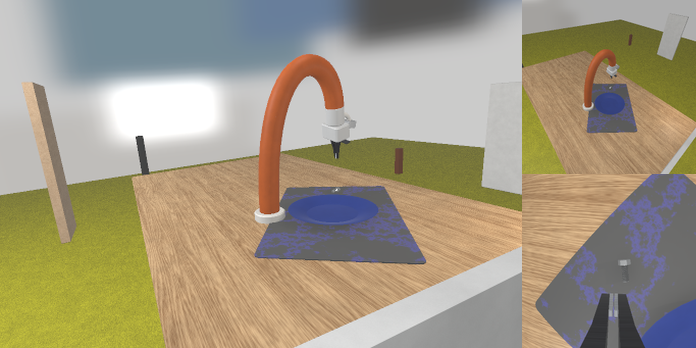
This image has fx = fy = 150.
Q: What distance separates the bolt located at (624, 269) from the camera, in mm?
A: About 216 mm
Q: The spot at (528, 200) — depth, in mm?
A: About 262 mm
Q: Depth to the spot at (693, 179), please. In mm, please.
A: About 191 mm
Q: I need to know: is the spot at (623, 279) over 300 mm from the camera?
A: No
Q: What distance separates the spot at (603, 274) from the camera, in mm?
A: About 236 mm
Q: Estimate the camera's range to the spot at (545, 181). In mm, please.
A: About 250 mm
